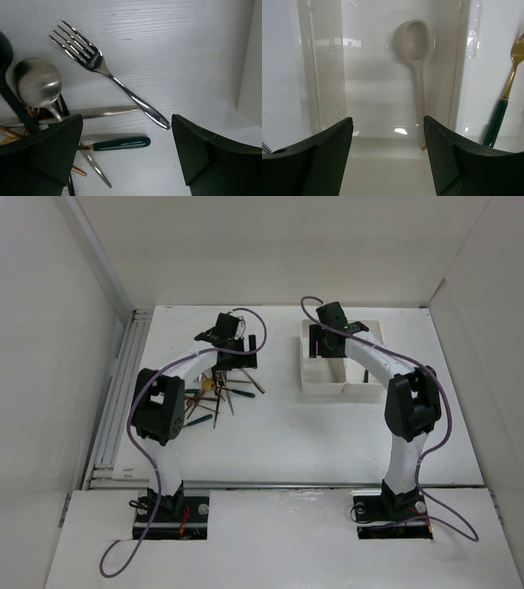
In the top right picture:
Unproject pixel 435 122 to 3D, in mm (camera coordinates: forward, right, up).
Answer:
(122, 32, -18)

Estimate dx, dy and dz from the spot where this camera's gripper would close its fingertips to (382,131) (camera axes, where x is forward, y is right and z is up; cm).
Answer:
(9.2, -1.2, -2.9)

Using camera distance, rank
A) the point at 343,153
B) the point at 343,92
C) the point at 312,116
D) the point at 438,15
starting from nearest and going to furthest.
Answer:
the point at 343,153 → the point at 312,116 → the point at 438,15 → the point at 343,92

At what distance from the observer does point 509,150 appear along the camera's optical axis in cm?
25.2

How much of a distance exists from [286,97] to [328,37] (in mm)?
122

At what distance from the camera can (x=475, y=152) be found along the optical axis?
65mm

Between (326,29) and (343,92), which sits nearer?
(326,29)

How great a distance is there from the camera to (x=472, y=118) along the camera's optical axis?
23.7 cm

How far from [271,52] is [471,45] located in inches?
9.62

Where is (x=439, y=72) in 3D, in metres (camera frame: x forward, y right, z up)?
(0.196, 0.056, 0.032)

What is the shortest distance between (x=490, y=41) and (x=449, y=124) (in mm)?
137

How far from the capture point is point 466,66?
12.7cm

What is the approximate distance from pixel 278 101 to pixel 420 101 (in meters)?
0.207

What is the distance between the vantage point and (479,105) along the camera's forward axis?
232mm

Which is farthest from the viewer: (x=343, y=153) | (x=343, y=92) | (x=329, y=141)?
(x=343, y=92)

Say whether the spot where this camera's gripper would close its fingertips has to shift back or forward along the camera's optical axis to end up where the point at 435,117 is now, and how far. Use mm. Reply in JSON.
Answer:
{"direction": "forward", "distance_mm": 63}

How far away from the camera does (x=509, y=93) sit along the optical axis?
22.8 cm

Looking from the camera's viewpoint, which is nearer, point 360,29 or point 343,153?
point 343,153

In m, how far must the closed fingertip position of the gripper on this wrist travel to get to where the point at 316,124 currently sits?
0.069

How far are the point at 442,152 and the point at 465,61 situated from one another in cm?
7.5

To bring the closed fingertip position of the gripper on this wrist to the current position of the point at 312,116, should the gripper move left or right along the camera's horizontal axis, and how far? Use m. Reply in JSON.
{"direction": "left", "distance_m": 0.069}

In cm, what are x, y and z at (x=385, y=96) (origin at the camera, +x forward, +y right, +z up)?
(22.8, -1.2, 0.4)

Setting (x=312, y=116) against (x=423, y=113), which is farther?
(x=423, y=113)

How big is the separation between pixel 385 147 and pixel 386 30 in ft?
0.547

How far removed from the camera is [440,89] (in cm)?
19.1

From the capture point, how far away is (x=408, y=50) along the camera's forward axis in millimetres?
212

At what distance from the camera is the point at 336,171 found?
4.14 inches
